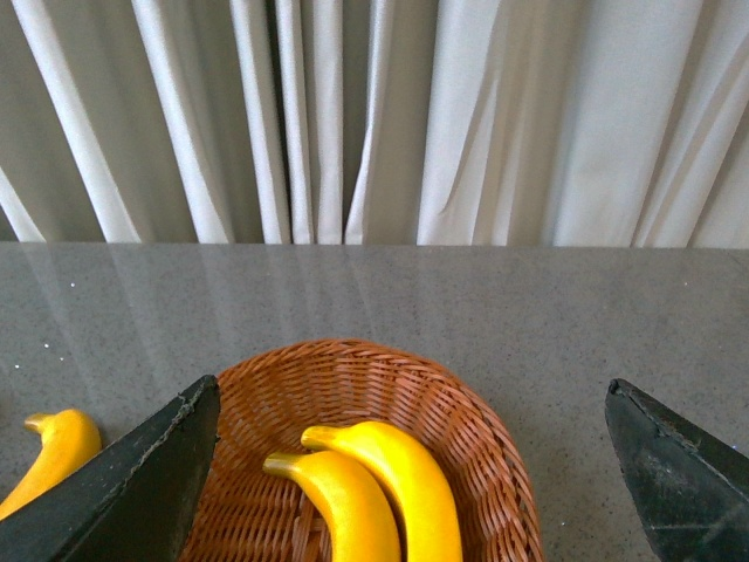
banana in frame = yep
